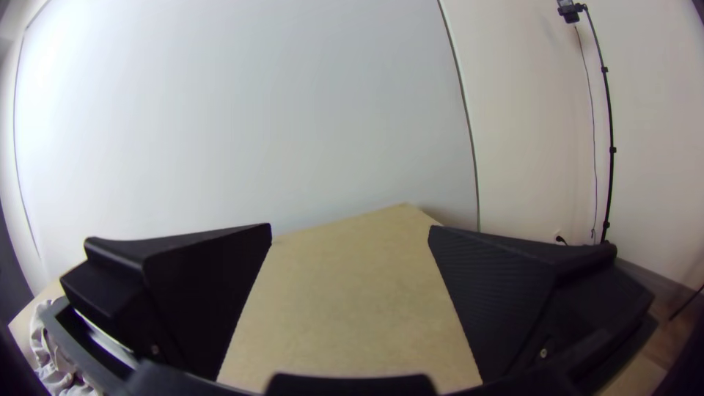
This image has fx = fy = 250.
Prompt: I need to know: is the point at (364, 102) nearer the camera than the point at (445, 264) is? Reply YES or NO.
Response: NO

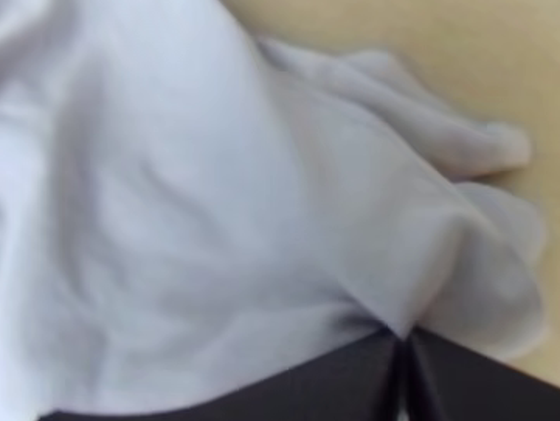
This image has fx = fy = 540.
Prompt: I need to know: is the point at (540, 317) nearer the camera than the point at (545, 24) is? Reply YES or NO.
Response: YES

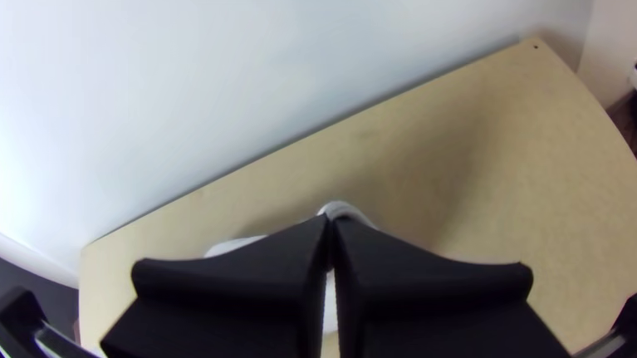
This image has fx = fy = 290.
Prompt: I need to know: is the point at (465, 48) nearer the camera than the point at (529, 88) is? Reply YES or NO.
Response: NO

